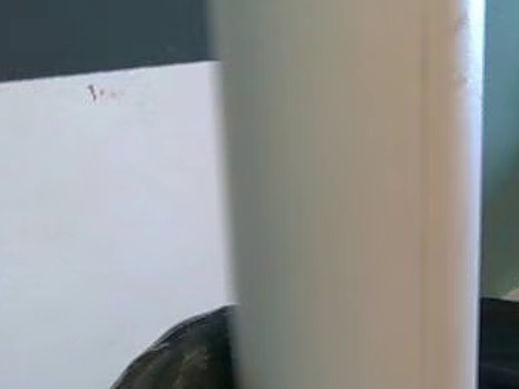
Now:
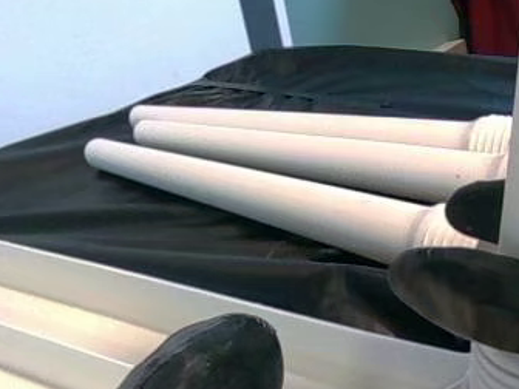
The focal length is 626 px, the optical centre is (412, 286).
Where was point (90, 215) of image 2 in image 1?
out of view
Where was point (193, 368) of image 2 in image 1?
on the gripper
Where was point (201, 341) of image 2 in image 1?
on the gripper
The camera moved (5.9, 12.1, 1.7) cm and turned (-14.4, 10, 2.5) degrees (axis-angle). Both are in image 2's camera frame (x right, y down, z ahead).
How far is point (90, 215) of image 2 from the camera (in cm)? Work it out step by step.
Same point in image 1: out of view, so can't triangulate
Depth by eye ≈ 41.6 cm
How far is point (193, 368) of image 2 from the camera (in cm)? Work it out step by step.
Same point in image 1: it moves with the camera, so can't triangulate
Depth by eye ≈ 7.5 cm
